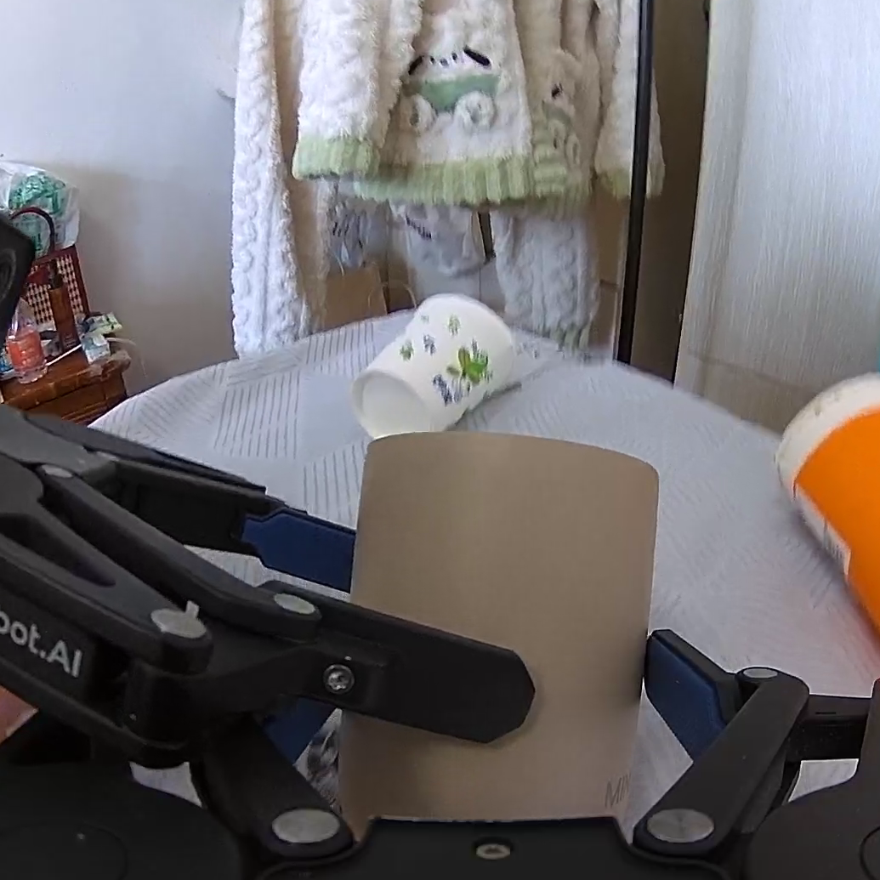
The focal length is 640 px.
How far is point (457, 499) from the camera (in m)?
0.115
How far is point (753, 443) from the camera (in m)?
0.354
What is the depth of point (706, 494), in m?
0.312
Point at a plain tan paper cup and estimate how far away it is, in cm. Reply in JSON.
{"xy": [508, 542], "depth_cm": 11.3}
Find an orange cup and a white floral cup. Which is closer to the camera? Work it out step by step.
Orange cup: pixel (872, 477), depth ≈ 22.5 cm
White floral cup: pixel (451, 358), depth ≈ 32.5 cm
Compare the depths: 22.5 < 32.5
Closer: orange cup
